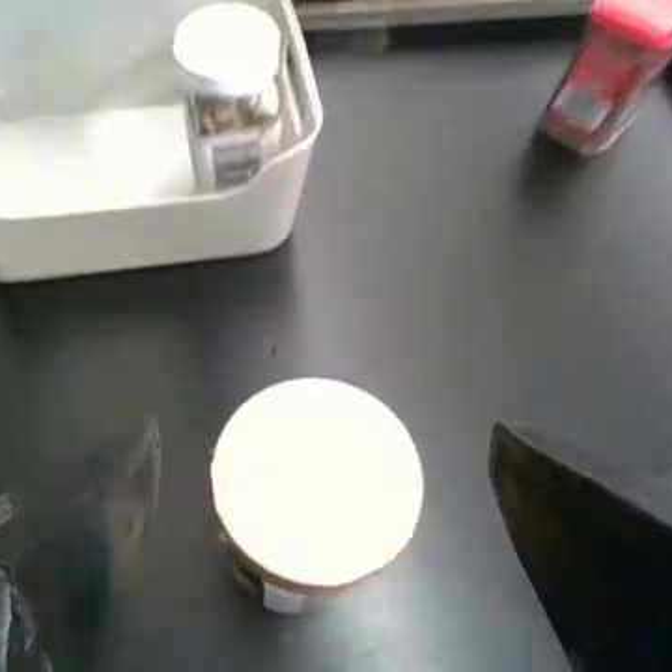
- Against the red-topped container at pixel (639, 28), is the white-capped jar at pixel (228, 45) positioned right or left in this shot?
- left
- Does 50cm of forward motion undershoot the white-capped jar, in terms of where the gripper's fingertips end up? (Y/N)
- N
